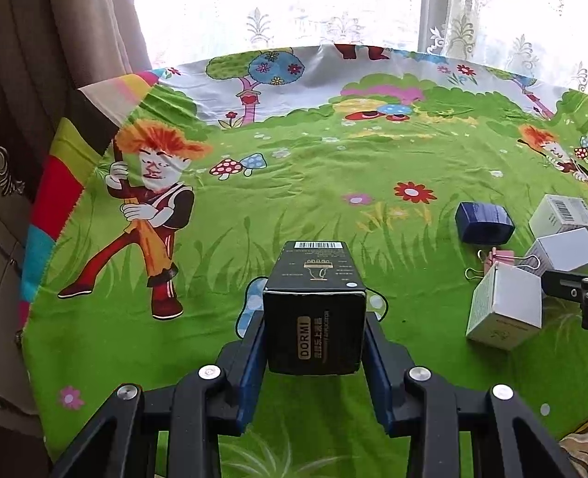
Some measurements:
### Need the farther of the point at (128,169) and the point at (193,74) from the camera.
Options: the point at (128,169) | the point at (193,74)
the point at (193,74)

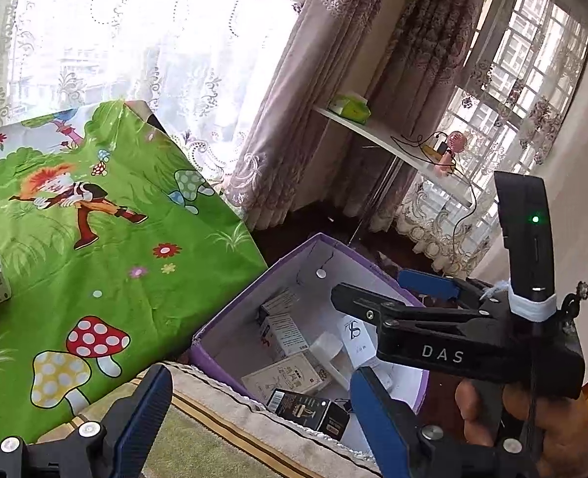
### Need the farther of the point at (26,359) and the point at (478,113) from the camera.
Options: the point at (26,359) | the point at (478,113)
the point at (478,113)

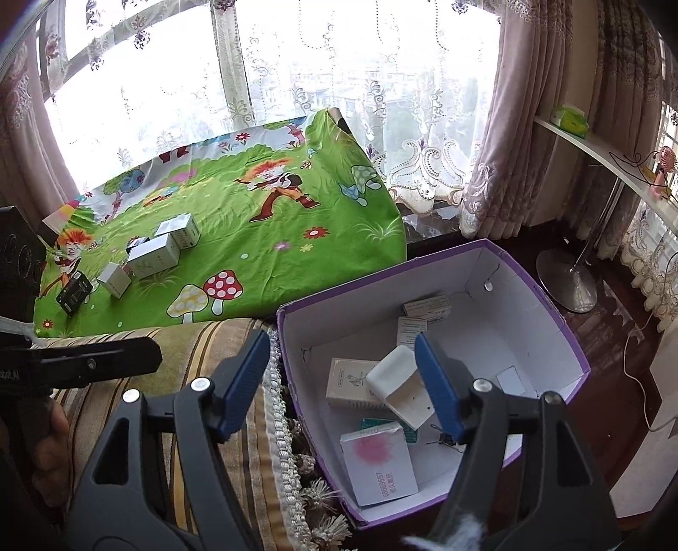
### Need the farther of the point at (343,346) and the point at (282,56) from the camera.
Options: the point at (282,56) | the point at (343,346)
the point at (282,56)

